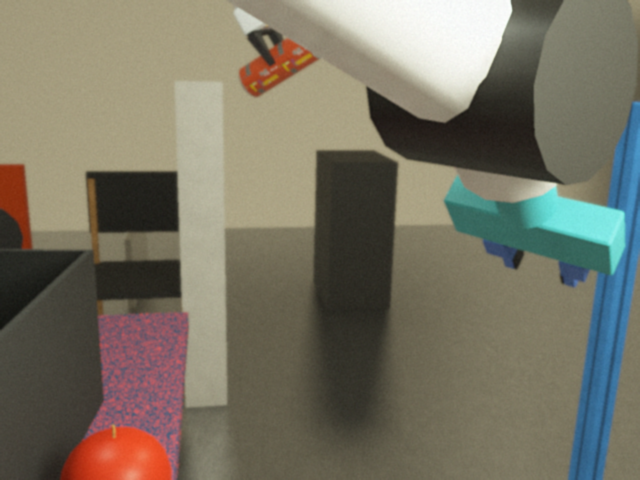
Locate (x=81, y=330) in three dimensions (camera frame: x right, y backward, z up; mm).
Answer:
(-228, -608, -87)

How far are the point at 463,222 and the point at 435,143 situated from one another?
0.579 feet

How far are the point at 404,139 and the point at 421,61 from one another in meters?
0.087

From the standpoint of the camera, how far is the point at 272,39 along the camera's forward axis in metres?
1.022

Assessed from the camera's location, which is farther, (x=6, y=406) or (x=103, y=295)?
(x=103, y=295)

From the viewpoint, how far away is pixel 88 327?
63.0cm

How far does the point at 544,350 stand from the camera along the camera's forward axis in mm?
3055

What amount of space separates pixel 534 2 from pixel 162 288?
2.227m

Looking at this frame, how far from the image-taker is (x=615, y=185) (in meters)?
1.617

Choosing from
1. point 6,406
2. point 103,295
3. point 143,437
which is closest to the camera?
point 6,406

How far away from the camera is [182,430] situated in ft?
7.568

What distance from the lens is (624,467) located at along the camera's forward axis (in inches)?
84.80

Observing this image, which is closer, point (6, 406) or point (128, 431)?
point (6, 406)

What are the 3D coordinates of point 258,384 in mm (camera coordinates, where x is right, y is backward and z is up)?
(-257, -2657, -604)

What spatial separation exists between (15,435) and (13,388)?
35 mm

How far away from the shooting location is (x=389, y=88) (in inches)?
13.30

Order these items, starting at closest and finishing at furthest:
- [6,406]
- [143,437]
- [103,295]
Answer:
[6,406], [143,437], [103,295]

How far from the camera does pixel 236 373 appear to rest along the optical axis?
274.7cm

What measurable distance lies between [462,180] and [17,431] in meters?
0.365

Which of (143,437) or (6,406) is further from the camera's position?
(143,437)

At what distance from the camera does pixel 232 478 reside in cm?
204.4

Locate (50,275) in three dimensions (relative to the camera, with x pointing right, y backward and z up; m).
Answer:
(-0.273, -0.643, -0.036)
